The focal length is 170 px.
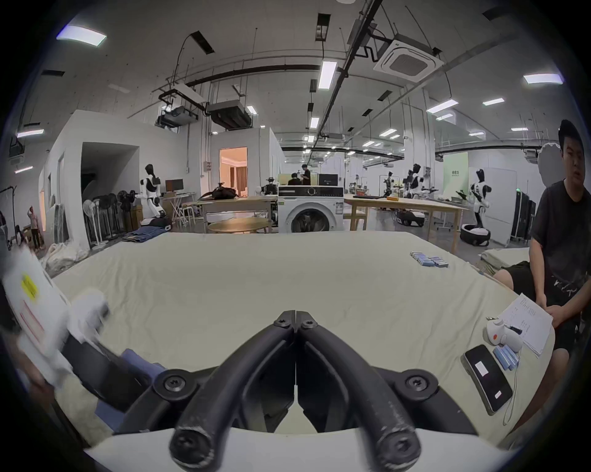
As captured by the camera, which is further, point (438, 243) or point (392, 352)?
point (438, 243)

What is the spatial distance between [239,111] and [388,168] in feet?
21.356

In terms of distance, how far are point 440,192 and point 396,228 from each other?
2.040 m

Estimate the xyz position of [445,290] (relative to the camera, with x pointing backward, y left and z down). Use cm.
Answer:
(-39.1, -46.1, 16.7)

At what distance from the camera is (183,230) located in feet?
11.372

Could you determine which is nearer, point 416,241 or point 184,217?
point 416,241

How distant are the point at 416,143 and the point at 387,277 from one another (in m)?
7.023

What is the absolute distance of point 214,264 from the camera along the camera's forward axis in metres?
0.595

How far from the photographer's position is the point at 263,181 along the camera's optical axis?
6175mm

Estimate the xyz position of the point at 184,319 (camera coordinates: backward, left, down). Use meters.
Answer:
(-0.310, 0.247, 0.187)

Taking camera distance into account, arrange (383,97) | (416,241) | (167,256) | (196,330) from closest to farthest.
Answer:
(196,330) → (167,256) → (416,241) → (383,97)

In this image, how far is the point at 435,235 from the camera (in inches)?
118.79

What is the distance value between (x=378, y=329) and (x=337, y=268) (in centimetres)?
29.6

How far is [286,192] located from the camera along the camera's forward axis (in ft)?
4.831

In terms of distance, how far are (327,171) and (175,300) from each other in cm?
817.4

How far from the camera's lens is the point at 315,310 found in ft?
1.223

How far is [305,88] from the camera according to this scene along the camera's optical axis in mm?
5704

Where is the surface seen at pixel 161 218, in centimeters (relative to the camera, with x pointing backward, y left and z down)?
(-301.5, 285.8, -37.3)

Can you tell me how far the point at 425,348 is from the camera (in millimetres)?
225

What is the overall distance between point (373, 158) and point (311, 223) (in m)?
7.422

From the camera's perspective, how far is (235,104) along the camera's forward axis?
13.162 ft

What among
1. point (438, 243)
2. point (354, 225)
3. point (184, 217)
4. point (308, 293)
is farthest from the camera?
point (184, 217)

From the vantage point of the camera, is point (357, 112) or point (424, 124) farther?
point (357, 112)
